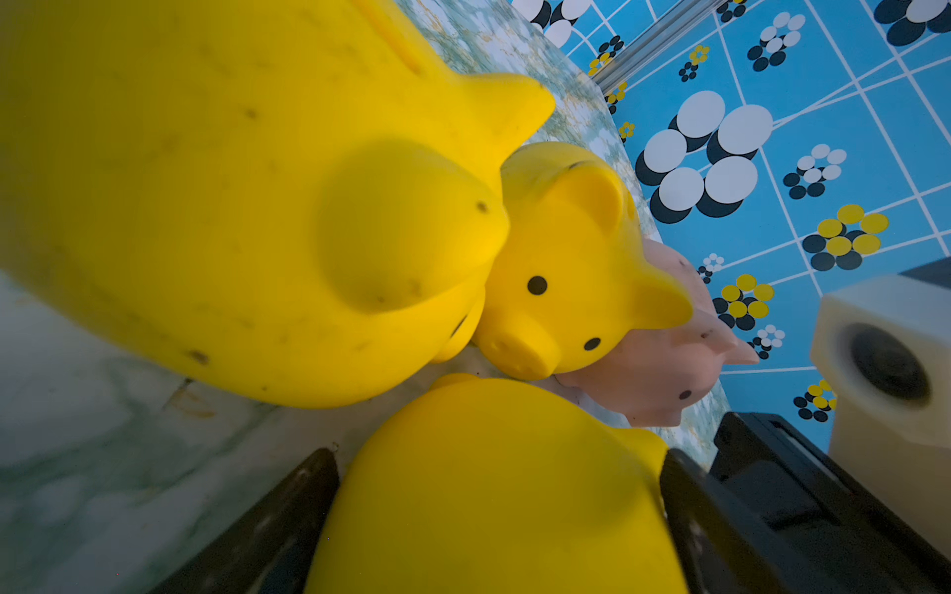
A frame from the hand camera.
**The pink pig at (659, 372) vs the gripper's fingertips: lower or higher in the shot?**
Higher.

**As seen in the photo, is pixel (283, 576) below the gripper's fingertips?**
Yes.

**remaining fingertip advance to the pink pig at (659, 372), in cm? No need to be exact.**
About 8 centimetres.

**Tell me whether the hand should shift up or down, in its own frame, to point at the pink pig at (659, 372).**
Down.

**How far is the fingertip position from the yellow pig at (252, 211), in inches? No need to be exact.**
About 3 inches.

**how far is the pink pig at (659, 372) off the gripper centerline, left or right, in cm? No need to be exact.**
Right by 10 centimetres.

